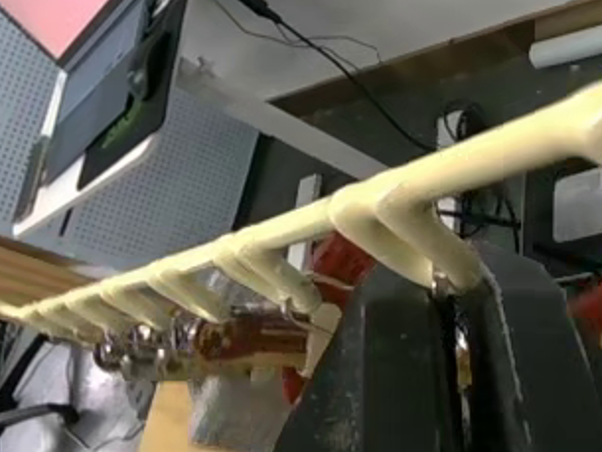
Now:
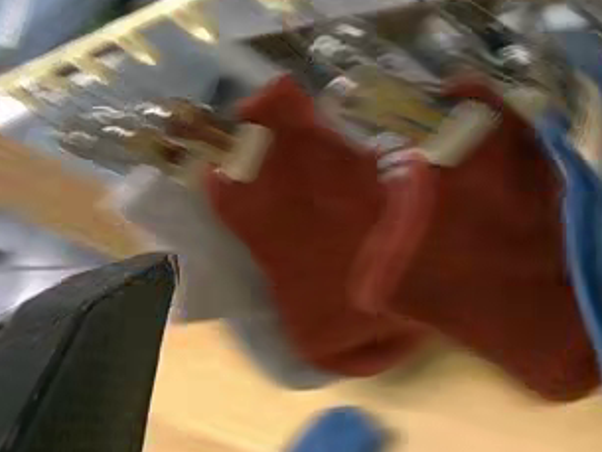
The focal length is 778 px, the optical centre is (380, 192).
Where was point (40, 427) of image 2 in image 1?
on the gripper
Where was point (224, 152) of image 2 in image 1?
moved
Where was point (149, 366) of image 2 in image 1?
on the gripper
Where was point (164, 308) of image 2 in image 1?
on the gripper
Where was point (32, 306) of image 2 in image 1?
on the gripper
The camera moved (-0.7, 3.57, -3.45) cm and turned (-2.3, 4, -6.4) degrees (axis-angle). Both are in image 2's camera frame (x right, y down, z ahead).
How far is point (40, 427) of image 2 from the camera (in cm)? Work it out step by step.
In image 1: it moves with the camera, so can't triangulate
Depth ≈ 6.5 cm
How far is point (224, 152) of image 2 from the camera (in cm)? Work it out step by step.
In image 1: it moved, so can't triangulate
Depth ≈ 31.1 cm
